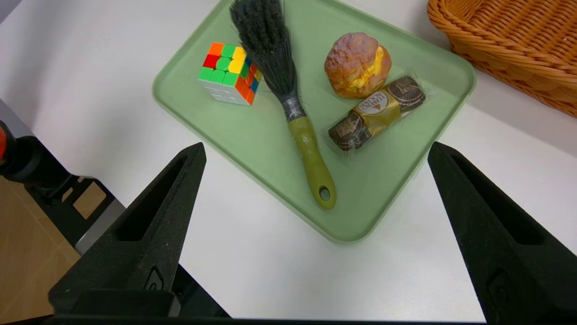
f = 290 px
Question: Please work out how wide the chocolate snack near (x=399, y=97) is. Use m.
Answer: 0.042

Question: Say which is more distant from the camera: the orange basket near (x=499, y=48) or the chocolate snack near (x=399, y=97).
Answer: chocolate snack

Question: Roughly how long would you say the chocolate snack near (x=399, y=97) is? Use m.
Answer: 0.114

Question: The green tray near (x=245, y=131) — depth? Use m.
Answer: 0.396

Question: What distance is there between the orange basket near (x=499, y=48) and the chocolate snack near (x=399, y=97)? Use m.
Answer: 0.098

